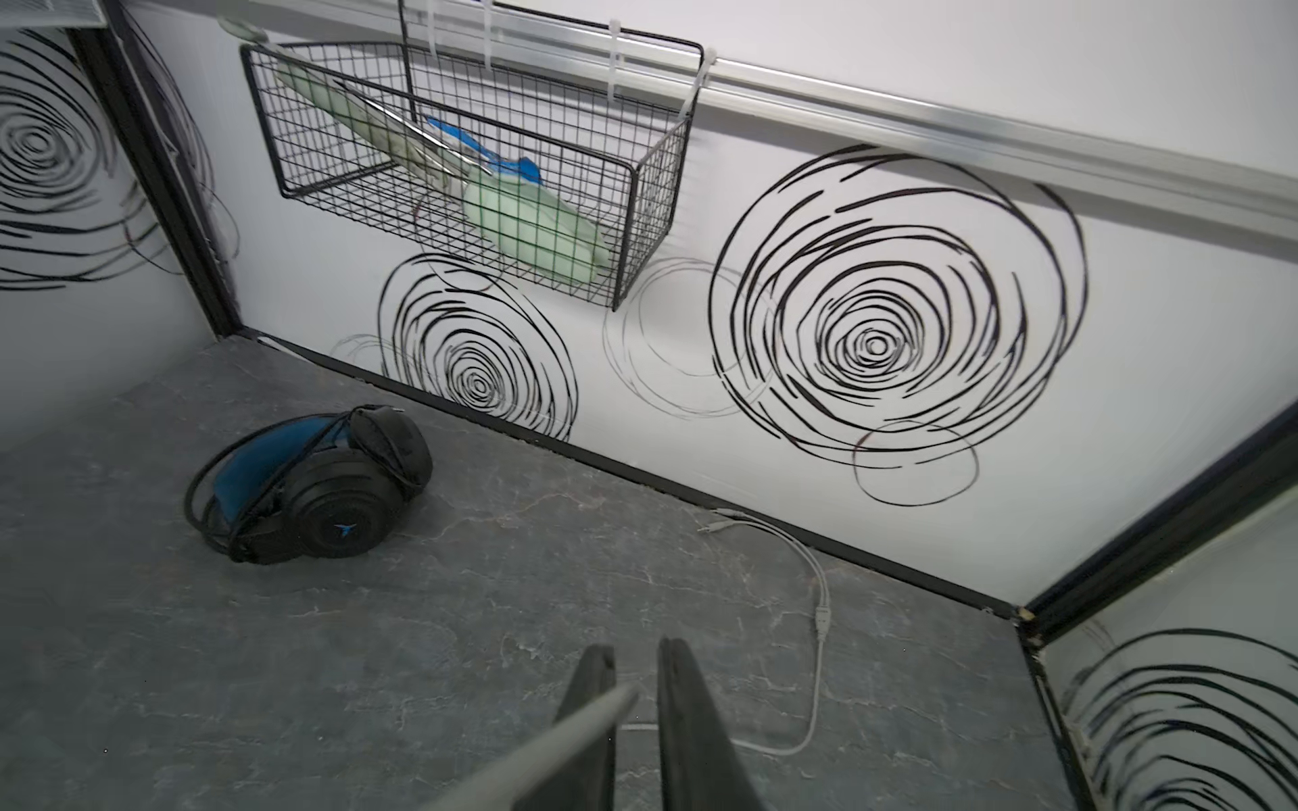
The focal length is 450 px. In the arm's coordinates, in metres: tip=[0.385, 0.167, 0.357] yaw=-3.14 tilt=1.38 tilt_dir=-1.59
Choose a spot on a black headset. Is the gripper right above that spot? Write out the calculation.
Black headset: pixel (316, 485)
Where the gripper would land: below the image
Gap right in the image ≈ -0.248 m
Gap up in the image ≈ 0.238 m
Image right, in the arm's axes = (cos(yaw), sin(yaw)) = (cos(-3.14), sin(-3.14)) = (-1.000, -0.002)
Image up, in the arm's axes = (-sin(yaw), cos(yaw)) = (0.002, -1.000)
Move = gap right × image right + gap up × image up = -0.248 × (-1.000, -0.002) + 0.238 × (0.002, -1.000) = (0.248, -0.238) m
New position = tip + move = (0.385, 0.167) + (0.248, -0.238) = (0.633, -0.071) m
Length of the move = √(0.248² + (-0.238)²) = 0.344 m
Lined up (within 0.02 m)? 0.344 ≥ 0.02, so no
